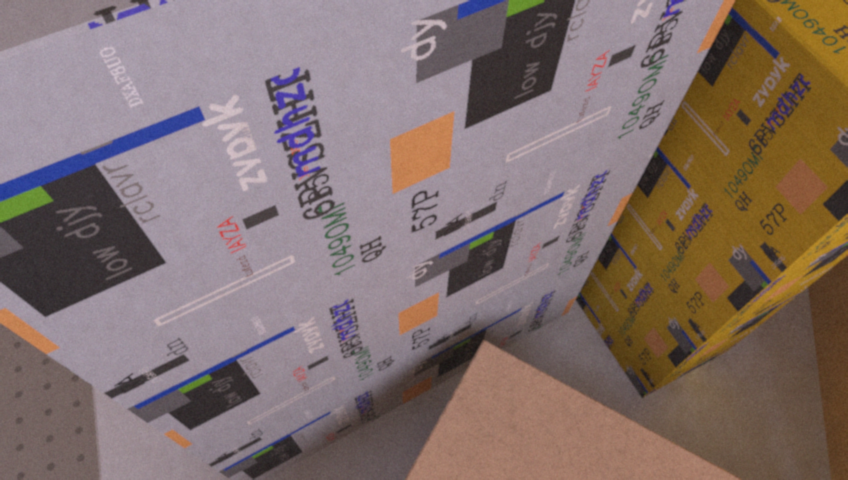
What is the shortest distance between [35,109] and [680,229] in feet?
0.78

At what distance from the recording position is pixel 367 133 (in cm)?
15.1

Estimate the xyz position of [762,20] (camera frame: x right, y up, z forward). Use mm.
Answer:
(100, 65, 195)

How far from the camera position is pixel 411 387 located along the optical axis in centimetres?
34.7

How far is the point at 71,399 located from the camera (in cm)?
104.8

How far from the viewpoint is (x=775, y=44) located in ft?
0.64

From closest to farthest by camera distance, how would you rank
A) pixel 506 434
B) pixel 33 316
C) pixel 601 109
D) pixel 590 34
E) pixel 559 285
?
pixel 33 316 → pixel 590 34 → pixel 601 109 → pixel 506 434 → pixel 559 285

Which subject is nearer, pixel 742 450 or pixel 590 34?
pixel 590 34

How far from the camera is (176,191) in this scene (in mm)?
133

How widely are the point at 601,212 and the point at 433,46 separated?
16.1 cm

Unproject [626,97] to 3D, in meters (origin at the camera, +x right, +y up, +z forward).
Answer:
(0.063, 0.044, 0.204)

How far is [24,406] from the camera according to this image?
1042 mm

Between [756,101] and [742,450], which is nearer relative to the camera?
[756,101]

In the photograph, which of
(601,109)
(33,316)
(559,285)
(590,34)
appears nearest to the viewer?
(33,316)

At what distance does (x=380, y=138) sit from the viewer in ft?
0.51

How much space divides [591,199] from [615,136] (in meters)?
0.04

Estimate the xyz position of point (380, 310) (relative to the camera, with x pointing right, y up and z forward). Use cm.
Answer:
(-1.6, -2.6, 24.0)

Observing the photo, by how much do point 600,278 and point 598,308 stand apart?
25mm

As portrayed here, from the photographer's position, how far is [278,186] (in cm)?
14.9

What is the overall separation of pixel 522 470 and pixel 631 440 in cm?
4.8

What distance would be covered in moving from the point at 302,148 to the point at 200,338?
7.5cm

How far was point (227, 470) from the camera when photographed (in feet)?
0.98

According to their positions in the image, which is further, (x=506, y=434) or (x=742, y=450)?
(x=742, y=450)
